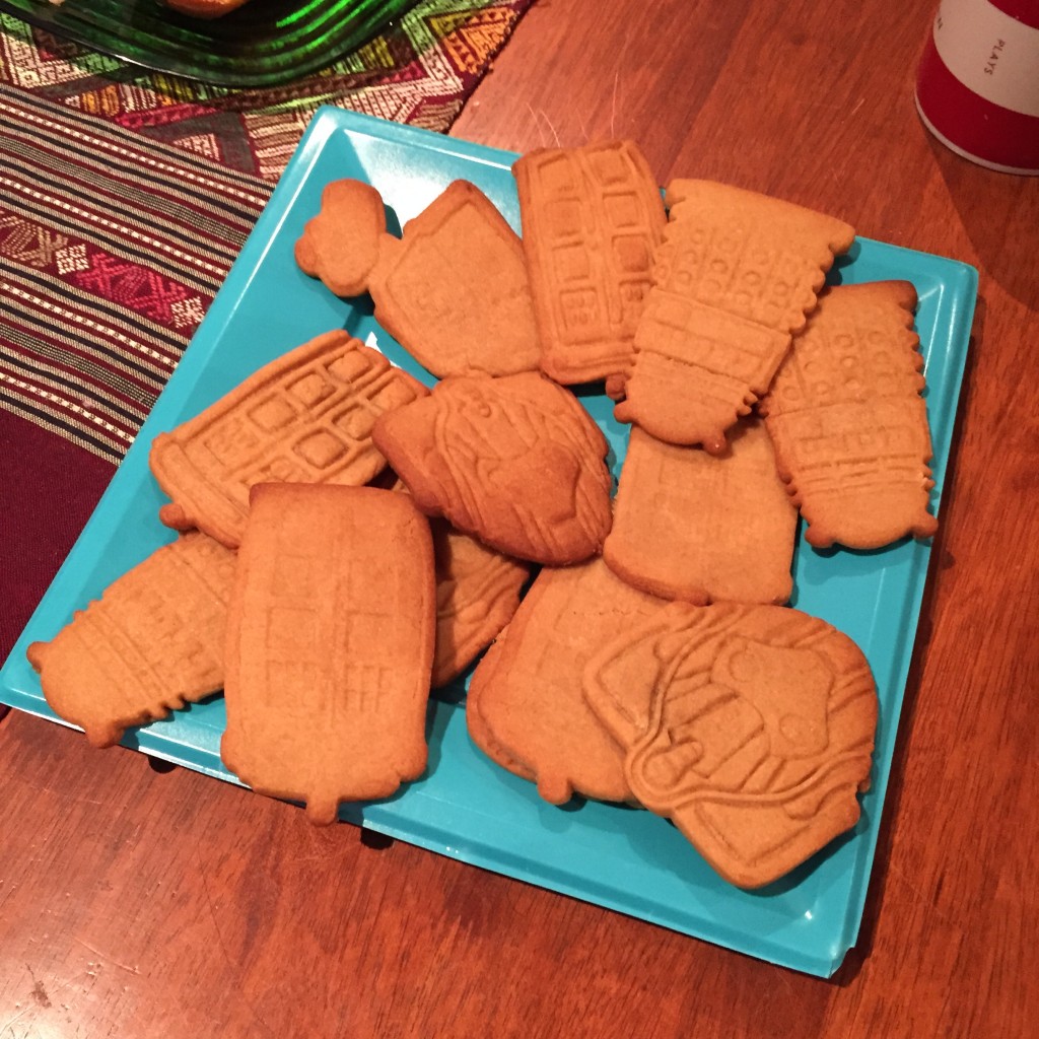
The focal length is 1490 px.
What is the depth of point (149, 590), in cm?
45.5
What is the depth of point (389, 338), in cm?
50.4
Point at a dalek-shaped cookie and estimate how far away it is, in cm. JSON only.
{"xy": [856, 419], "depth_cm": 46.7}
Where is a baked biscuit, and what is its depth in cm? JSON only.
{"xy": [330, 646], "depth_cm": 43.6}
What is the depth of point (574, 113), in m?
0.577
